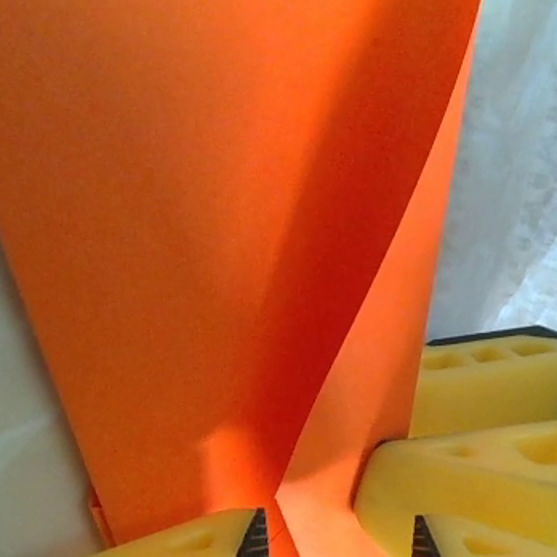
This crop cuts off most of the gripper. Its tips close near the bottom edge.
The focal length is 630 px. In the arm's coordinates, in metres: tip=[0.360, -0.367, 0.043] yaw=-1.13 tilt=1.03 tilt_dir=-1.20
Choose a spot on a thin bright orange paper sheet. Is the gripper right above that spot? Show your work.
Thin bright orange paper sheet: pixel (207, 114)
Spot straight below the gripper: (289, 516)
Error right in the picture ≈ 0.005 m, after correcting for the viewing angle (in raw pixels, the point is left of the landing spot)
Error up in the picture ≈ 0.060 m
Picture right, in the arm's axes = (cos(yaw), sin(yaw)) = (cos(-1.13), sin(-1.13)) = (0.427, -0.904)
Picture up, in the arm's axes = (-sin(yaw), cos(yaw)) = (0.904, 0.427)
Move = error right × picture right + error up × picture up = 0.005 × (0.427, -0.904) + 0.060 × (0.904, 0.427) = (0.056, 0.021) m
Target = tip + move = (0.360, -0.367) + (0.056, 0.021) = (0.416, -0.346) m
Distance to move = √(0.056² + 0.021²) = 0.060 m
Lined up (within 0.02 m)? 0.060 ≥ 0.02, so no
